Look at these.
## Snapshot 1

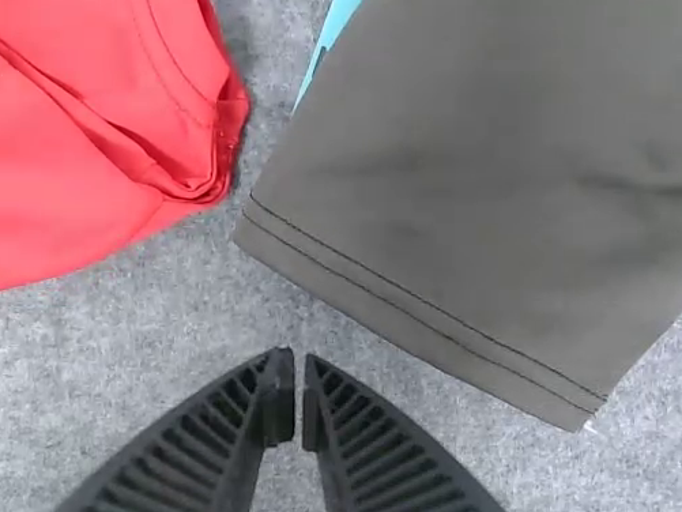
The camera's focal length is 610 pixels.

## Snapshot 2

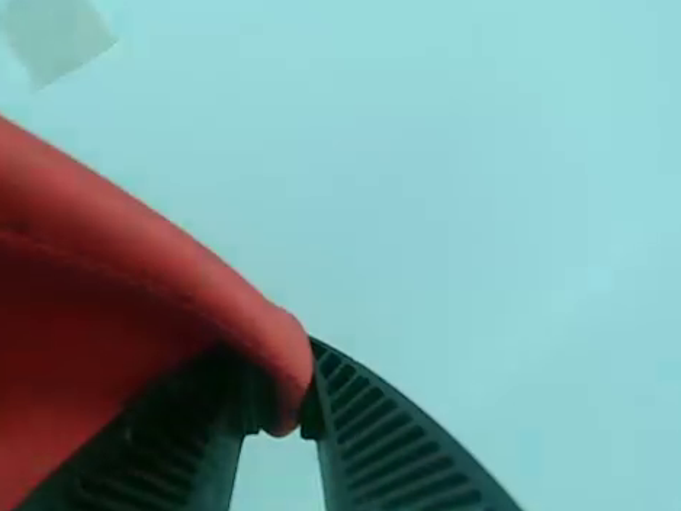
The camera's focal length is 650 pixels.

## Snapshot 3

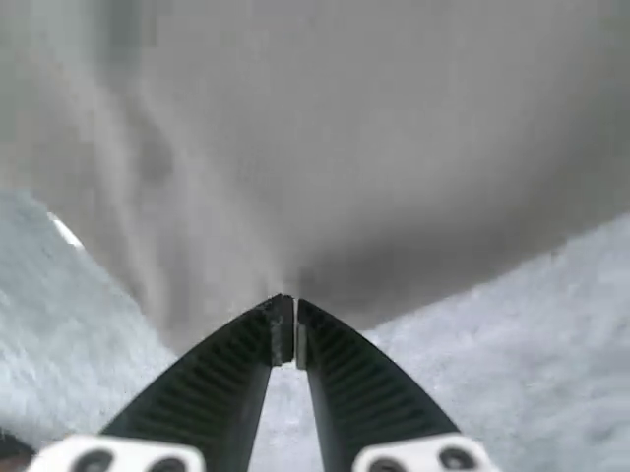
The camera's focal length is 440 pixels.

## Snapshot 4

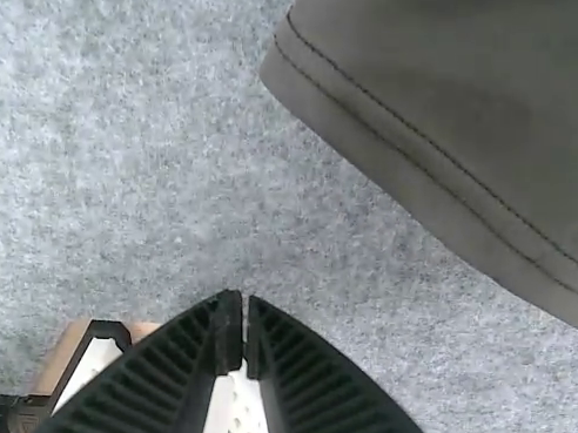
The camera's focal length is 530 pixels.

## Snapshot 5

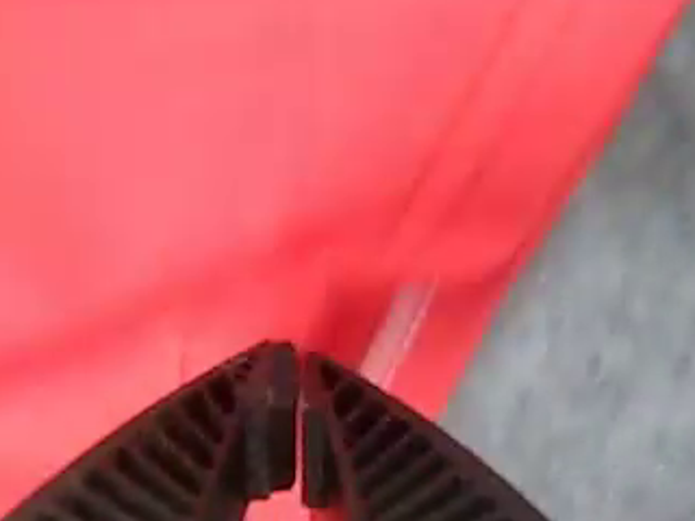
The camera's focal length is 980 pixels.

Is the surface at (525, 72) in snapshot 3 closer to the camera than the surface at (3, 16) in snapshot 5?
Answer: yep
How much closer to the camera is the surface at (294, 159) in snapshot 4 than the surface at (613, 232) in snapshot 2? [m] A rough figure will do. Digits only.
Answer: 0.22
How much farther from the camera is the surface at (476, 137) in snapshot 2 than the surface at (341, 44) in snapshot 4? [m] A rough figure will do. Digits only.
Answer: 0.27
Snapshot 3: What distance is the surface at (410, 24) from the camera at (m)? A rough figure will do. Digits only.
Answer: 0.11
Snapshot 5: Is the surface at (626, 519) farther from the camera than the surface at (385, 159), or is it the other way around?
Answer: surface at (626, 519)
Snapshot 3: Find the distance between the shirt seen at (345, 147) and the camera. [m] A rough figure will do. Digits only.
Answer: 0.13
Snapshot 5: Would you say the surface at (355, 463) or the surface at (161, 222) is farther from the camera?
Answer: surface at (161, 222)
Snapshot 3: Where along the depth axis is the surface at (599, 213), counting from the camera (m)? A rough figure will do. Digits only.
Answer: 0.14
